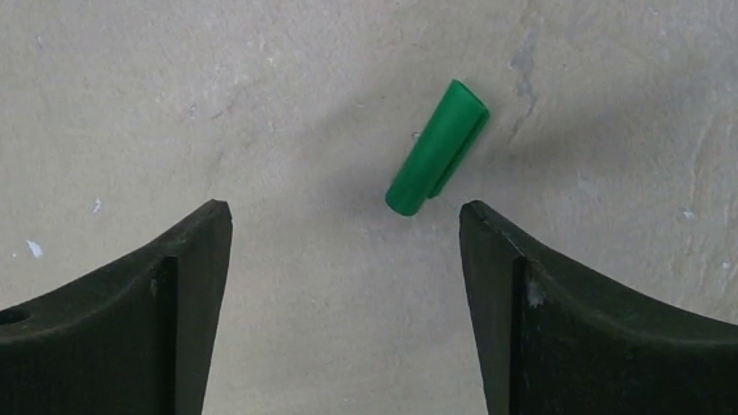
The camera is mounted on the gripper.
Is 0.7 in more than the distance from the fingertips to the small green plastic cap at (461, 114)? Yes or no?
No
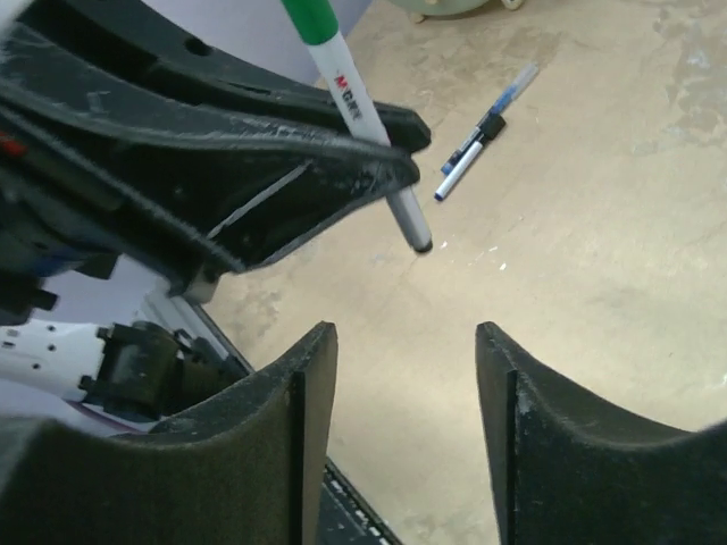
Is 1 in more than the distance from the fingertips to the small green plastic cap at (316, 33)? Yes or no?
No
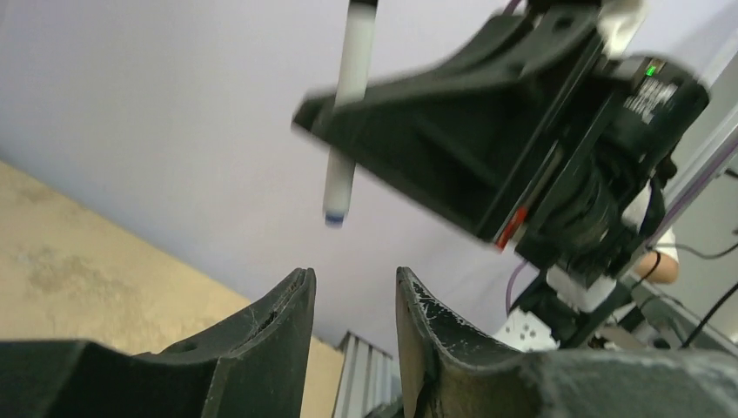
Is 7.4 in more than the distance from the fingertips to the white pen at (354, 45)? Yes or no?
Yes
